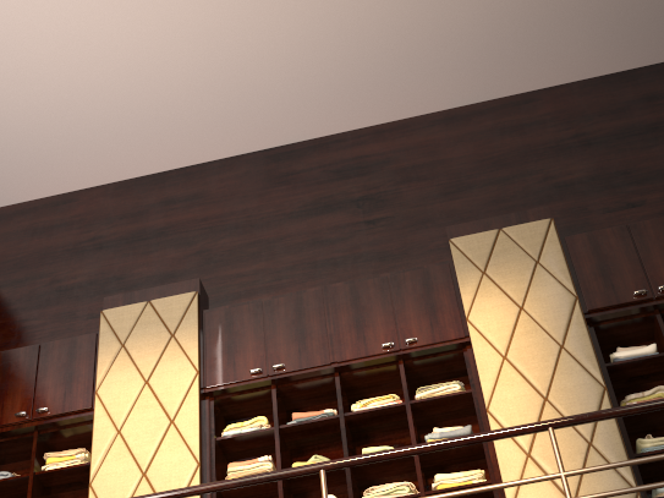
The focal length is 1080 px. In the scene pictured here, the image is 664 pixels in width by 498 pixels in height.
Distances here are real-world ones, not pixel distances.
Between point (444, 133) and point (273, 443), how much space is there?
8.46 feet

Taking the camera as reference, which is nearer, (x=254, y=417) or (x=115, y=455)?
(x=115, y=455)

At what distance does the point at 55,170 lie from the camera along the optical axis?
759cm

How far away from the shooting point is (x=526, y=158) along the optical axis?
7.04m

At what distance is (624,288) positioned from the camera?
5.82 meters

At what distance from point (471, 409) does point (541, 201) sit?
1.60 meters

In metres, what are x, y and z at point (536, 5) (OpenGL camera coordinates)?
(1.30, 1.54, -6.93)

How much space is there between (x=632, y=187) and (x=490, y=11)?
1427 millimetres

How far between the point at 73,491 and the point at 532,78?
399 cm

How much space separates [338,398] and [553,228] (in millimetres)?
1552

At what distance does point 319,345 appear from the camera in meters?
6.00

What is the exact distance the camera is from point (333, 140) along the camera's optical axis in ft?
24.7

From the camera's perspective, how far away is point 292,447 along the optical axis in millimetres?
5940

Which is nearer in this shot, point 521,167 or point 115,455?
point 115,455

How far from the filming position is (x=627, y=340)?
5932mm

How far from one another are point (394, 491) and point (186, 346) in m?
1.48

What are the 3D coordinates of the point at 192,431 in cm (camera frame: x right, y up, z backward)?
(-74, -97, -572)

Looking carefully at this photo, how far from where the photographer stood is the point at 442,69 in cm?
724

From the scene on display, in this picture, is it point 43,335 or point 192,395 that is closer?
point 192,395

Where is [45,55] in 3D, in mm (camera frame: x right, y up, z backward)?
(-1813, 1224, -6863)

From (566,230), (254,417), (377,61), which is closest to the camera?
(254,417)

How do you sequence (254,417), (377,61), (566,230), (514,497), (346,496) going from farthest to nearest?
(377,61) > (566,230) > (254,417) > (346,496) > (514,497)

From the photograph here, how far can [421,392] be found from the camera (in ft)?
19.0
